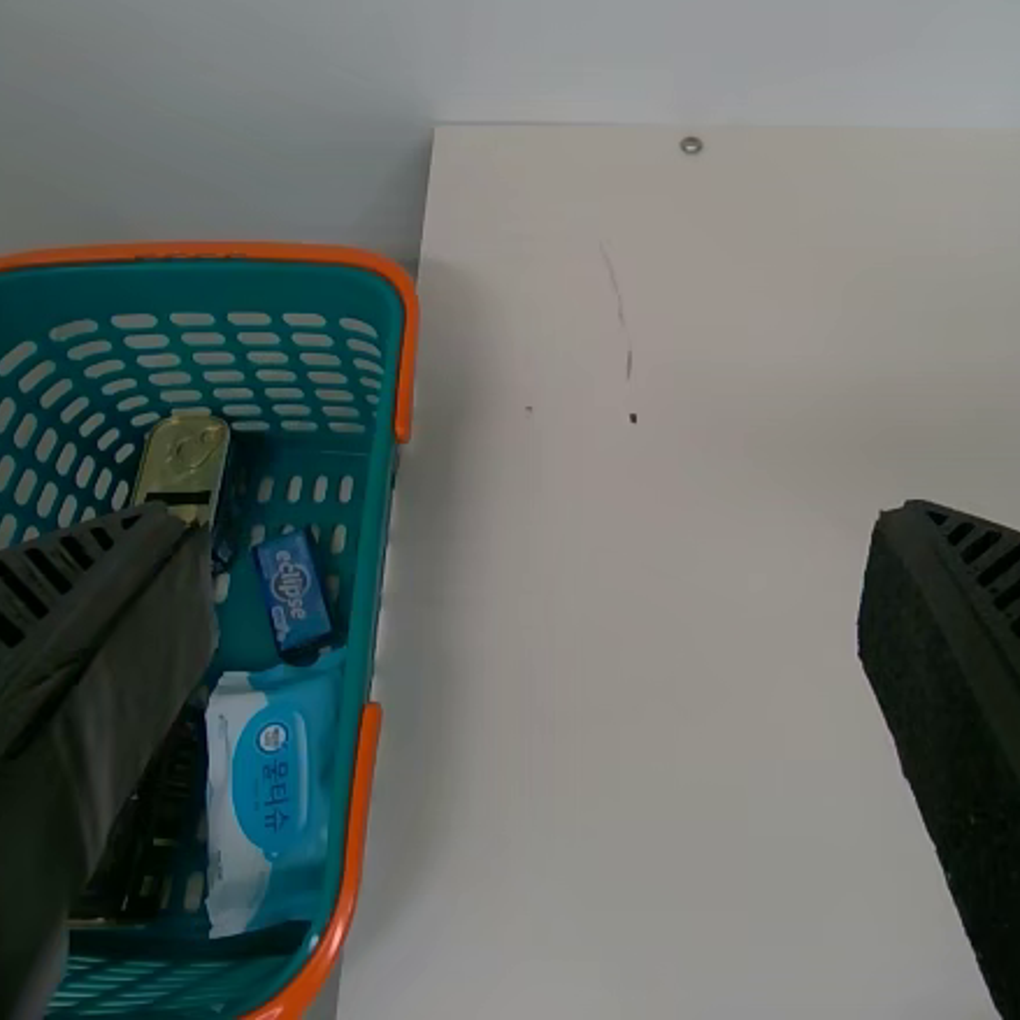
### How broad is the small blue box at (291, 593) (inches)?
~1.5 inches.

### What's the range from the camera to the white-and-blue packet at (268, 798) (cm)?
~48.7 centimeters.

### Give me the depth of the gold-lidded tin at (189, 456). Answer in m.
~0.588 meters.

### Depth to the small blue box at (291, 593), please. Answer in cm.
~57.1 centimeters.

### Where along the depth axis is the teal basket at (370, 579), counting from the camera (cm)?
~40.6 centimeters.

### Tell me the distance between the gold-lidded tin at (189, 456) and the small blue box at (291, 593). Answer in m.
~0.114 meters.

